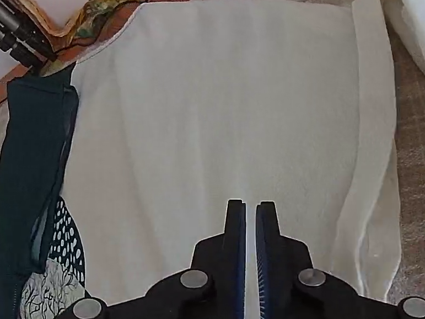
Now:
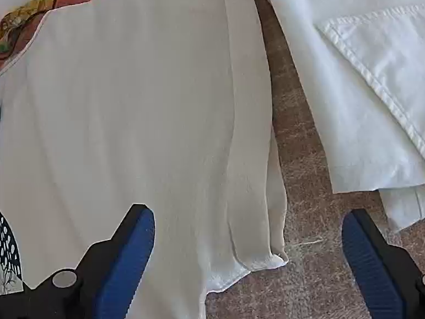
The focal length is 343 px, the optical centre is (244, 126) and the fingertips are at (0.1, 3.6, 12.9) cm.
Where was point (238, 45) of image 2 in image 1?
[367, 84]
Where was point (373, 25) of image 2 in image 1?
out of view
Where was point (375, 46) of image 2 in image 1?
out of view
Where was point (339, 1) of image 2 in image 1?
out of view
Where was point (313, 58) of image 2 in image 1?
out of view
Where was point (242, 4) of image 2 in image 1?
[376, 40]
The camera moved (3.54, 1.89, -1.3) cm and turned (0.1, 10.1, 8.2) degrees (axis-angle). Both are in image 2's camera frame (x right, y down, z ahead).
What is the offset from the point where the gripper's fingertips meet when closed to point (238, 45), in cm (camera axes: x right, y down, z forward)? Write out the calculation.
In image 1: (367, 84)
Lens distortion: too large to triangulate
Estimated depth ≈ 19.6 cm
Right of the camera = (x - centre x) * depth / focal length = (238 - 244) * 19.6 / 343 = -0.3 cm
Down from the camera = (y - centre y) * depth / focal length = (45 - 126) * 19.6 / 343 = -4.6 cm
From the fingertips = (right, down, depth) - fingertips = (-0.3, -4.6, 19.6) - (0.1, 3.6, 12.9) = (-0.4, -8.2, 6.7) cm
Between the fingers? no
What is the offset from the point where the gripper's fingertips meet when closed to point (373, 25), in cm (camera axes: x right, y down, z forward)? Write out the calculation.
In image 1: out of view, so can't triangulate
Estimated depth ≈ 13.9 cm
Right of the camera ≈ 5.7 cm
Down from the camera ≈ -4.4 cm
From the fingertips = (right, down, depth) - fingertips = (5.7, -4.4, 13.9) - (0.1, 3.6, 12.9) = (5.6, -8.0, 1.0) cm
Between the fingers? no
